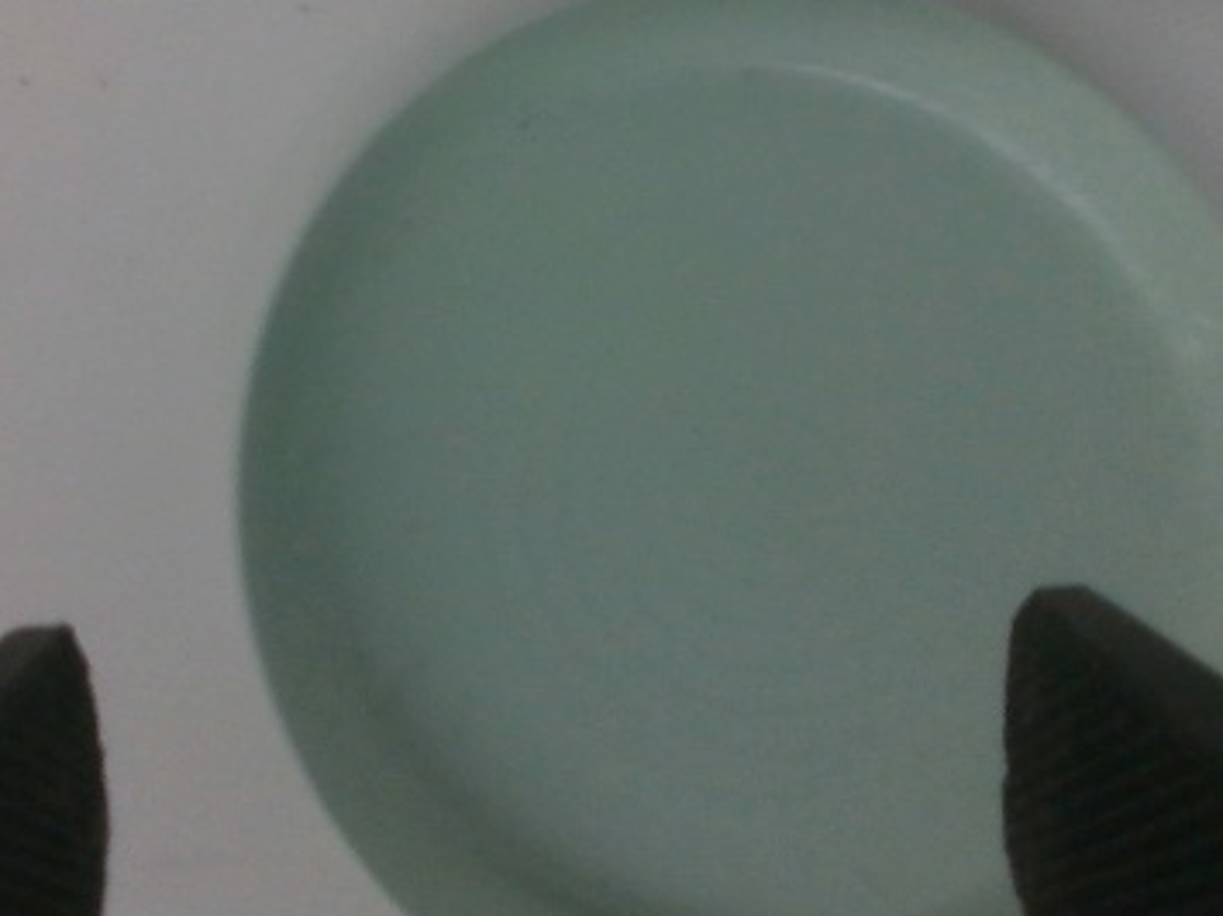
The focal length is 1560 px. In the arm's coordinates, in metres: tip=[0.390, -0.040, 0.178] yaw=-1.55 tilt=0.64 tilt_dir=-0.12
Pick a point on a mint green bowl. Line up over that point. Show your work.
Mint green bowl: pixel (776, 356)
Where the gripper would land: (478, 721)
Gap right in the picture: about 0.055 m
Gap up in the picture: about 0.061 m
Picture right, in the arm's axes = (cos(yaw), sin(yaw)) = (cos(-1.55), sin(-1.55)) = (0.021, -1.000)
Picture up, in the arm's axes = (-sin(yaw), cos(yaw)) = (1.000, 0.021)
Move = gap right * picture right + gap up * picture up = 0.055 * (0.021, -1.000) + 0.061 * (1.000, 0.021) = (0.062, -0.054) m
Target = tip + move = (0.390, -0.040) + (0.062, -0.054) = (0.452, -0.094) m
Distance to move = sqrt(0.062^2 + (-0.054)^2) = 0.082 m
Lined up to begin with (within 0.02 m)? 0.082 >= 0.02, so no
